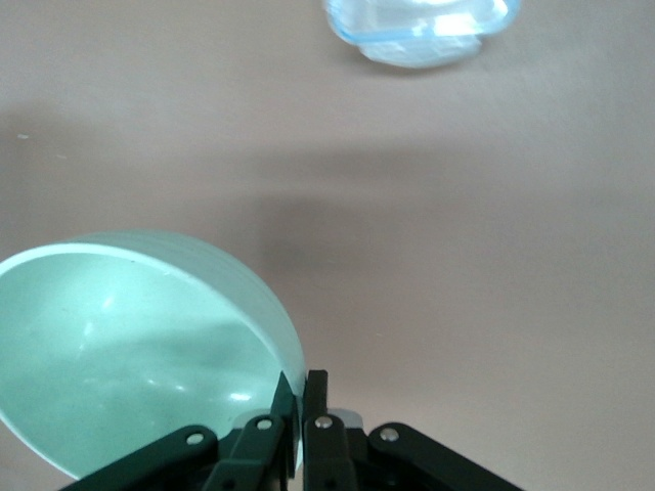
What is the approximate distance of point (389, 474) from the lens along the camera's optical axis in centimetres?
10.4

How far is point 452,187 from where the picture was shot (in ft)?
1.24

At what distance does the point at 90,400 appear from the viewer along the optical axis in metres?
0.17

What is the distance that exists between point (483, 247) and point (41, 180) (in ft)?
1.80

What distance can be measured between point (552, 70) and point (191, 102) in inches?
13.61

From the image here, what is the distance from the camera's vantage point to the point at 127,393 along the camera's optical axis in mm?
175

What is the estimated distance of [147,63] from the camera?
421 mm

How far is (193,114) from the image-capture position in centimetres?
42.5

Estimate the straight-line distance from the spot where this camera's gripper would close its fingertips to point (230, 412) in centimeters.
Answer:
4.4

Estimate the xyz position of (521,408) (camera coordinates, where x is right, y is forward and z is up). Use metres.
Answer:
(0.208, 0.428, -0.176)

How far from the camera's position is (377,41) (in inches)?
12.04

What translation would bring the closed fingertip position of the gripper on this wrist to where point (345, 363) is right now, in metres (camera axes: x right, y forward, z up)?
(0.029, 0.307, -0.079)

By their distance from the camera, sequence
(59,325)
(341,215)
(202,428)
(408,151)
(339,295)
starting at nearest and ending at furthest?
(202,428) < (59,325) < (408,151) < (341,215) < (339,295)

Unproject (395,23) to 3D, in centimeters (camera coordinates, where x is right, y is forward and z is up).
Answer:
(5.0, 30.1, 17.2)

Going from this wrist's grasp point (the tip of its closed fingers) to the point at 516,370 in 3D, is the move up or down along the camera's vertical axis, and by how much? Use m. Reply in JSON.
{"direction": "down", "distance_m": 0.071}

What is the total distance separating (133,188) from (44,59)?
174 millimetres

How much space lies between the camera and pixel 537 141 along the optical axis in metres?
0.34

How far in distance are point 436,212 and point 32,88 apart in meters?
0.49

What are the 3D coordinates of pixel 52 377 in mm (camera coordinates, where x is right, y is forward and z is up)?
(-110, 156, -52)

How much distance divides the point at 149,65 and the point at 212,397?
0.38 metres

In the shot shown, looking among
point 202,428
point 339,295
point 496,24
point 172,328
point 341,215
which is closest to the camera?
point 202,428

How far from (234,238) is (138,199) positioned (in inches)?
5.23

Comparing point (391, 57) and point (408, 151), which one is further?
point (408, 151)

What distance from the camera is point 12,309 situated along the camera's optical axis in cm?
13.9

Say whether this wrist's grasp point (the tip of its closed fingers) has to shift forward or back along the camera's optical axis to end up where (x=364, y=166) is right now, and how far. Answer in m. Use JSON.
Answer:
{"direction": "forward", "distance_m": 0.229}

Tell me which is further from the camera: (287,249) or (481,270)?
(287,249)

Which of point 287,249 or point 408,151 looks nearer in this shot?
point 408,151
